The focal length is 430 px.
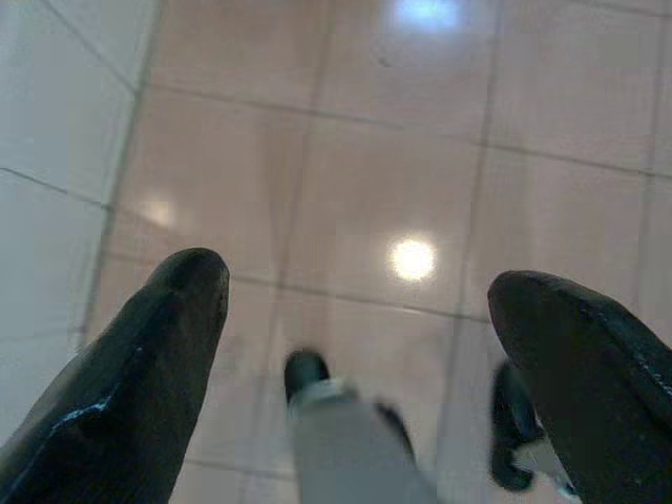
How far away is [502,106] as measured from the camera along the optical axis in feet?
2.328

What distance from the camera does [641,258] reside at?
70.7 centimetres

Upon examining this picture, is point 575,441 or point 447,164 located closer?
point 575,441

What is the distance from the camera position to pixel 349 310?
0.660 metres

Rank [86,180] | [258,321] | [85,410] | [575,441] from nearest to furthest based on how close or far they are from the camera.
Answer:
[85,410], [575,441], [86,180], [258,321]

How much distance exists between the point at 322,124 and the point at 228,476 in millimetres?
557

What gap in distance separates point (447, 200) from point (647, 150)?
1.205 ft

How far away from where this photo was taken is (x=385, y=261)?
670 millimetres

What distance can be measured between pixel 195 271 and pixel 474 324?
645 mm

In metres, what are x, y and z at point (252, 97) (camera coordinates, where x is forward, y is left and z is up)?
(0.673, 0.141, 0.245)

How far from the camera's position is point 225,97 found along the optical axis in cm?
66.9

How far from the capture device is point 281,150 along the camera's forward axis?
0.670 m

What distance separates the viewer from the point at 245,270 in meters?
0.651

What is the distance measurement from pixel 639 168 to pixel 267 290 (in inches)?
25.86

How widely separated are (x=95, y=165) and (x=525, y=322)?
62.2 centimetres

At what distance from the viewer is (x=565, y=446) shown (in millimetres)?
77

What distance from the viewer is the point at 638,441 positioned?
6.1 centimetres

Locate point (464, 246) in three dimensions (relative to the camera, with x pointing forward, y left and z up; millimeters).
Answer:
(683, -197, 8)

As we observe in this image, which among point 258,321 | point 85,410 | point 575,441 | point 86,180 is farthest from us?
point 258,321

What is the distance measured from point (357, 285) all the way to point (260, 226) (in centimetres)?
17.5

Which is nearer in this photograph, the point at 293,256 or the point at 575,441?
the point at 575,441

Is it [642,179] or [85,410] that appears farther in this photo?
[642,179]

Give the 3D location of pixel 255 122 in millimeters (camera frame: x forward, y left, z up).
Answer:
(670, 135, 204)
